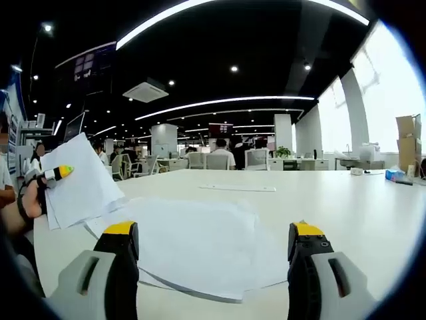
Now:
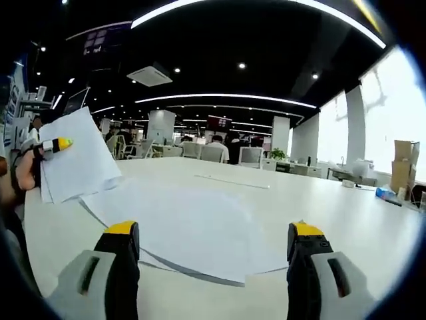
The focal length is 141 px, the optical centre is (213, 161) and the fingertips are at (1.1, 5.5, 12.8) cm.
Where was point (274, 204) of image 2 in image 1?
[279, 206]
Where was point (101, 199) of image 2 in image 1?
[105, 222]
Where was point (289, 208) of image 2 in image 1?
[295, 208]
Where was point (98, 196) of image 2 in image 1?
[101, 219]
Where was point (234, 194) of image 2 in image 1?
[238, 202]
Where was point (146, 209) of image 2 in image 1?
[147, 228]
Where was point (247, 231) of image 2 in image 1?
[249, 241]
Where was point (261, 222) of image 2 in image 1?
[265, 229]
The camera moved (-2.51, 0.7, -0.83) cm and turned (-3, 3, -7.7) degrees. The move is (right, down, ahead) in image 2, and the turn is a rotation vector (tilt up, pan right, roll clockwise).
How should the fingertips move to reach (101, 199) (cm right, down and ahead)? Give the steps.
In image 1: (105, 222)
Lens distortion: too large to triangulate
Depth ~ 20.3 cm
Right of the camera ~ -21.8 cm
Down from the camera ~ 7.4 cm
Offset = (right, down, depth) - fingertips = (-21.8, 7.4, 20.3) - (1.1, 5.5, 12.8) = (-22.9, 1.9, 7.5) cm
Between the fingers? no
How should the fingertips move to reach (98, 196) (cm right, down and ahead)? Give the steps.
In image 1: (101, 219)
Lens distortion: too large to triangulate
Depth ~ 20.9 cm
Right of the camera ~ -23.5 cm
Down from the camera ~ 7.0 cm
Offset = (right, down, depth) - fingertips = (-23.5, 7.0, 20.9) - (1.1, 5.5, 12.8) = (-24.6, 1.5, 8.1) cm
Between the fingers? no
